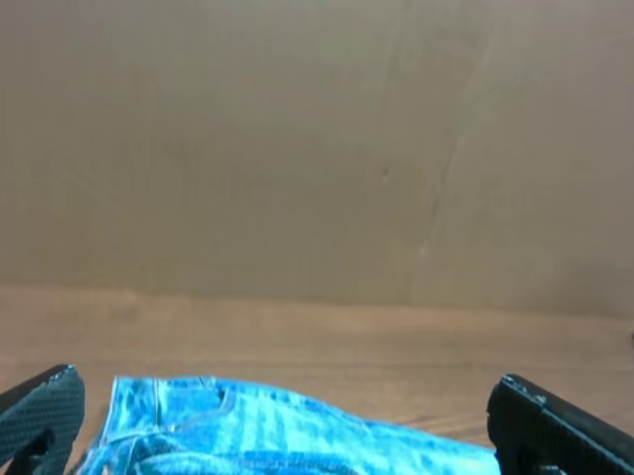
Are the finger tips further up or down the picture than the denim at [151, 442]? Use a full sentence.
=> In the picture, the finger tips appear further up.
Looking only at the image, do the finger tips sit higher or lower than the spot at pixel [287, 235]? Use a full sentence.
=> In the image, the finger tips appear lower than the spot at pixel [287, 235].
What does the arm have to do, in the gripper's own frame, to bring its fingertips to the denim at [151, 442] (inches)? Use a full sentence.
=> The TCP reaches the denim at [151, 442] after a tool-frame translation of 3.6 in to the left, 7.0 in down and 4.9 in forward.
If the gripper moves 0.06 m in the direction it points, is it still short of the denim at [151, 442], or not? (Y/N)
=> Y
